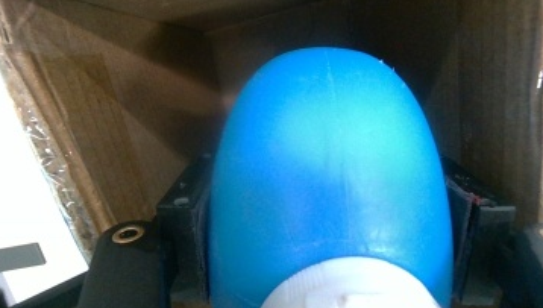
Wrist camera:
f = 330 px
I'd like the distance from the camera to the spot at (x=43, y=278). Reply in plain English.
The depth at the spot at (x=43, y=278) is 29.4 cm.
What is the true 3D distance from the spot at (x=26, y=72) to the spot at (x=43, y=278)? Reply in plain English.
The vector from the spot at (x=26, y=72) to the spot at (x=43, y=278) has a length of 30.3 cm.
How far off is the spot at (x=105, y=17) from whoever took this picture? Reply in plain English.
The z-distance from the camera to the spot at (x=105, y=17) is 9.1 cm.
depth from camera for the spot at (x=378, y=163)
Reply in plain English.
The camera is separated from the spot at (x=378, y=163) by 7.0 cm.
